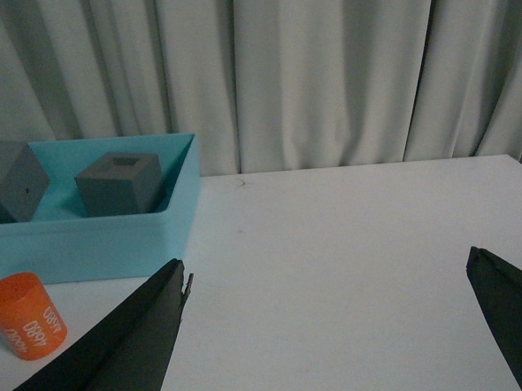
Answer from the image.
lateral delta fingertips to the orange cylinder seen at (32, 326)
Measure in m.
Left by 0.256 m.
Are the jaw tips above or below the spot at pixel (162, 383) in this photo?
Above.
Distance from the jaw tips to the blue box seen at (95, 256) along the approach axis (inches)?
9.8 in.
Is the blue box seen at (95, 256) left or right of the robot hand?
Left.
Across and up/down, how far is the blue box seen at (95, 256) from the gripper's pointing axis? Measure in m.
Left by 0.239 m; down by 0.222 m.
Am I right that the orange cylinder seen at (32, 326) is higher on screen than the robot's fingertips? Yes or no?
No.
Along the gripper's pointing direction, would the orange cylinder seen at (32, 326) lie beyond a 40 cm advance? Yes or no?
No.
